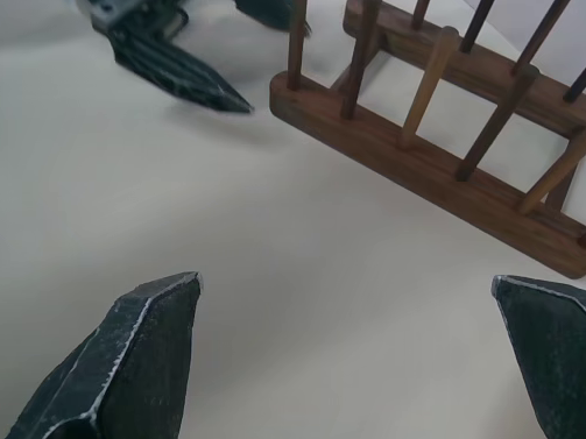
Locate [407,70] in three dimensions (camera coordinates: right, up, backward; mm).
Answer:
(79, 103, -321)

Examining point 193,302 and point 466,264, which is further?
point 466,264

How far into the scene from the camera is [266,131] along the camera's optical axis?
282 mm

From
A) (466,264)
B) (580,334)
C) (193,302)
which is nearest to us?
(580,334)

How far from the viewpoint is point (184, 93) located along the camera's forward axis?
0.841 feet

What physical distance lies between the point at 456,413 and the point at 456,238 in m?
0.094

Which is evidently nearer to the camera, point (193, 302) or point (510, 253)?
point (193, 302)

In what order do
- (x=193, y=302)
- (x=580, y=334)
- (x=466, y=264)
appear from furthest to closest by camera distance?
(x=466, y=264) → (x=193, y=302) → (x=580, y=334)

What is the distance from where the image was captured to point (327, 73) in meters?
0.310

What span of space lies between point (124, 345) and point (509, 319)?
0.253 feet

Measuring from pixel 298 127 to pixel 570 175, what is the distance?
0.554ft

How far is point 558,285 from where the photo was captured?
0.084 meters

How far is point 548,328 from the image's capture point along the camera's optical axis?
8.1 centimetres

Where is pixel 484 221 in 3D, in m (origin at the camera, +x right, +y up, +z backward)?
(0.106, -0.001, -0.251)

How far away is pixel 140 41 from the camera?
25.2cm

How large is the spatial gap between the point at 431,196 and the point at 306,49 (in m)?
0.137

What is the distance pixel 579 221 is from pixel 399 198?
0.107 metres

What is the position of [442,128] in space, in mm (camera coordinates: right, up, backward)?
(95, 58, -293)

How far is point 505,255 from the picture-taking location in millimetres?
250

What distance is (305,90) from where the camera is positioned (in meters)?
0.282

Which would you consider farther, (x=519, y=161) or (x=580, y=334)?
(x=519, y=161)

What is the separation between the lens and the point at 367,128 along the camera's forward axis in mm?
272

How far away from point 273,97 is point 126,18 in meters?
0.088
